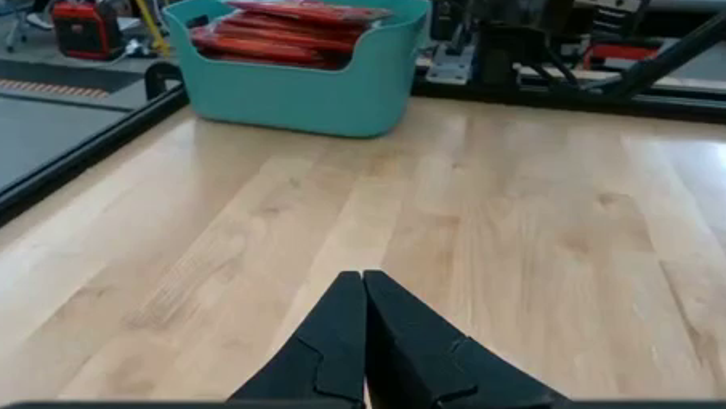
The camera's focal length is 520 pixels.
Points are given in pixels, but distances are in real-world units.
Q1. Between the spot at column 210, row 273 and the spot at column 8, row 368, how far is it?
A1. Approx. 13.0 cm

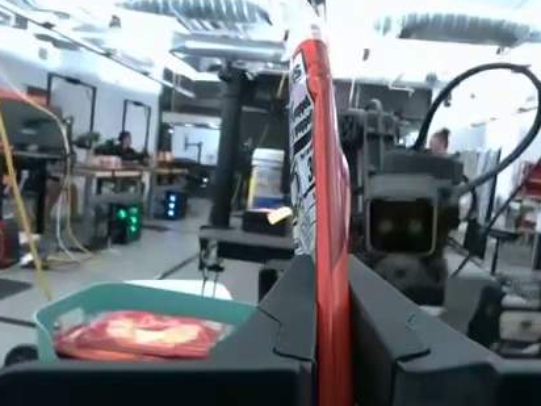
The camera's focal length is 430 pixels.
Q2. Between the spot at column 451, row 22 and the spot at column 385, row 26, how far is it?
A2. Approx. 64.4 cm

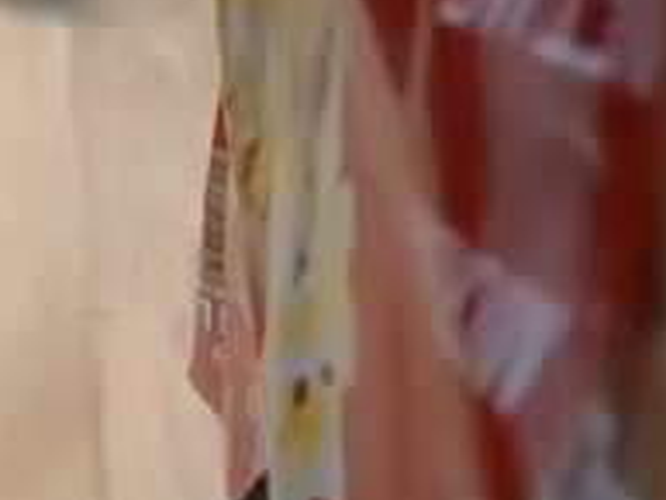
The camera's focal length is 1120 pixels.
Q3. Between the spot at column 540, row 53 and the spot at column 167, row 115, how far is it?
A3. Approx. 29.4 cm

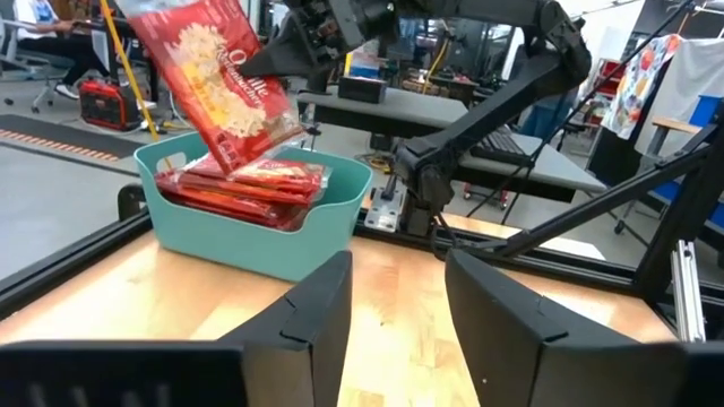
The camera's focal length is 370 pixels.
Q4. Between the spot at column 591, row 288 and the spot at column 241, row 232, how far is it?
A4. Approx. 51.3 cm

